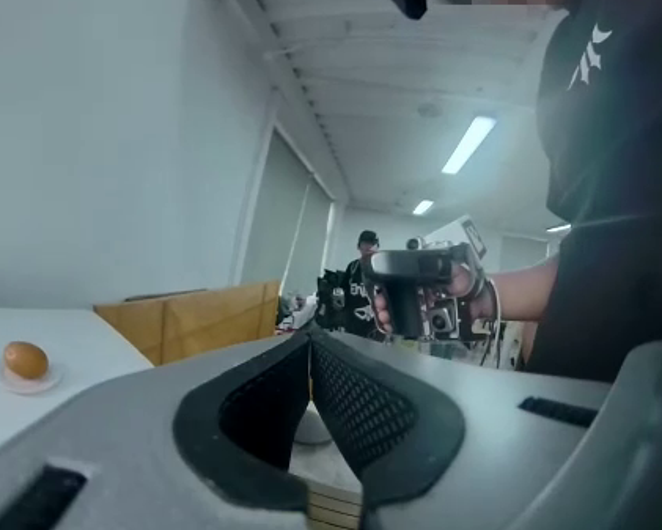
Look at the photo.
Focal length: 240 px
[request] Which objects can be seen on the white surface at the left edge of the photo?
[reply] A brown egg and a small white dish
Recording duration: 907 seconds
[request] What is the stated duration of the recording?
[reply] The stated duration of the recording is 907 seconds.
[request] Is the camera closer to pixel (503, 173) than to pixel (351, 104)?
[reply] nope
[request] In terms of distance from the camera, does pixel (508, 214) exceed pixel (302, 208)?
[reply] yep
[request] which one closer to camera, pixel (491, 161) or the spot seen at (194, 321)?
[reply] the spot seen at (194, 321)
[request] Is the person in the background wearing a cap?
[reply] Yes, the person in the background is wearing a dark cap.
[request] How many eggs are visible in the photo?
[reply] One egg
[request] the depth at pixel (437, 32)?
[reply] 1.06m
